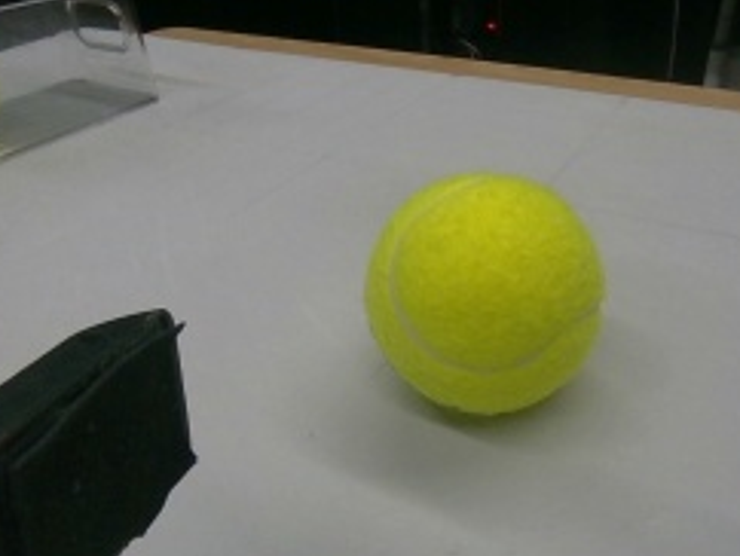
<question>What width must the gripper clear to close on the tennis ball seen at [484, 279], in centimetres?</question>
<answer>6.1</answer>
